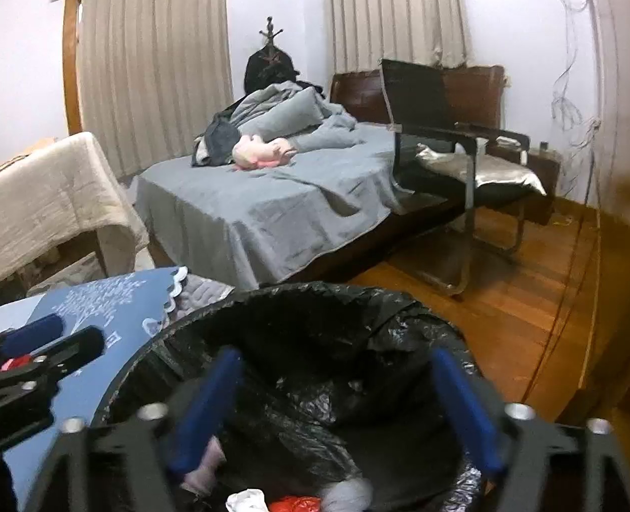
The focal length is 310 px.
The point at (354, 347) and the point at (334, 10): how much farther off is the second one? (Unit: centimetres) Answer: 206.6 centimetres more distance.
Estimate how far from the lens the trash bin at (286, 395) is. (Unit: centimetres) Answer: Roughly 35.5 centimetres from the viewpoint.
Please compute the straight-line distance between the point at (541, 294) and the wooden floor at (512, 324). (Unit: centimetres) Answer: It comes to 28.6 centimetres.
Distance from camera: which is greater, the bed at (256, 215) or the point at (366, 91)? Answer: The point at (366, 91) is the more distant one.
